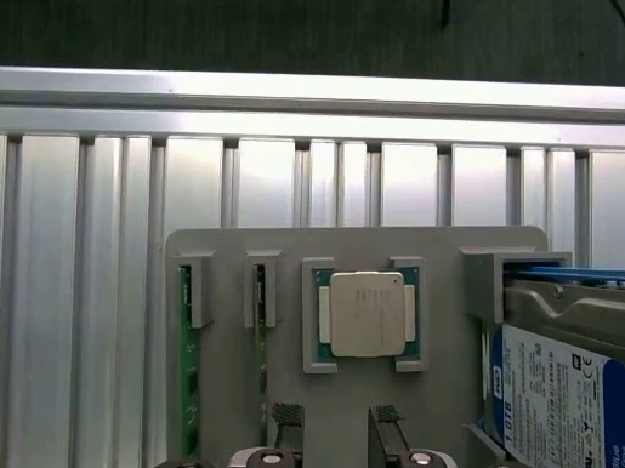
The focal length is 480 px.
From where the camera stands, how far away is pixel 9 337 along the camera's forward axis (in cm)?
25.7

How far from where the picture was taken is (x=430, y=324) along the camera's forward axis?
0.26 meters

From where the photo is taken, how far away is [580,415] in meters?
0.16

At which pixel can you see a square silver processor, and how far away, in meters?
(365, 314), 0.242 meters

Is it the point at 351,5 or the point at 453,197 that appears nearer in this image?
the point at 453,197

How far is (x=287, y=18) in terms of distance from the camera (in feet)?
3.70

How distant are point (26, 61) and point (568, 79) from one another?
1.28 m

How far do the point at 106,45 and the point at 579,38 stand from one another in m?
1.13

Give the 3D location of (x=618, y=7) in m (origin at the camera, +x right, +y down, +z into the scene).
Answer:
(0.755, -0.559, 1.174)

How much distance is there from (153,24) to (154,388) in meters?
1.07

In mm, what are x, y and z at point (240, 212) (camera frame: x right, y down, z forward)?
(-39, -12, 263)

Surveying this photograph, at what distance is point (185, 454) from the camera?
0.23m

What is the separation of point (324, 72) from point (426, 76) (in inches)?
9.57

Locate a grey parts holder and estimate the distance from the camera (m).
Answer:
[352, 247], 0.257 m

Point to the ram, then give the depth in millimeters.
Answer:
(186,363), 232 millimeters

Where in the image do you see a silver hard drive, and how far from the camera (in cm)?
[581,418], 16.2 cm

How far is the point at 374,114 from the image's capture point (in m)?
0.27

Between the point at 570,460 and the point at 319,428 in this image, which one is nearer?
the point at 570,460

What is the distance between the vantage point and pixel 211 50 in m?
1.11

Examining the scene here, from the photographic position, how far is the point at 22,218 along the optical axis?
0.26 metres

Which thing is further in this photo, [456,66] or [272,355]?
[456,66]
